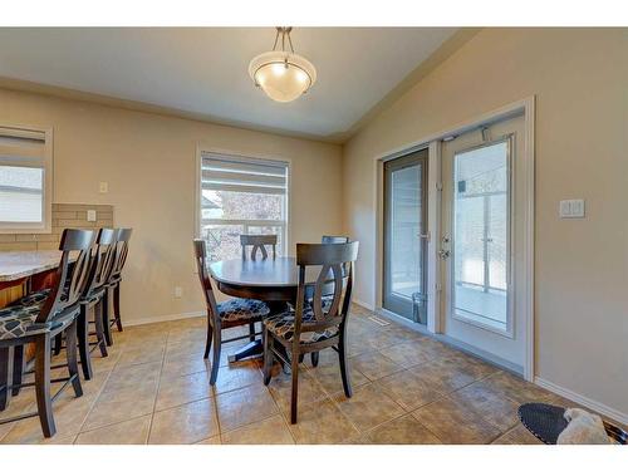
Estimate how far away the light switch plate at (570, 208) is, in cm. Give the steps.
Edges: (559, 208), (585, 208)
True span ≈ 16.1 cm
Apparent span = 585 - 559 = 26 px
Focal length ≈ 260 px
Distance from the camera = focal length × true span / apparent span = 260 × 16.1 / 26 = 161.0 cm
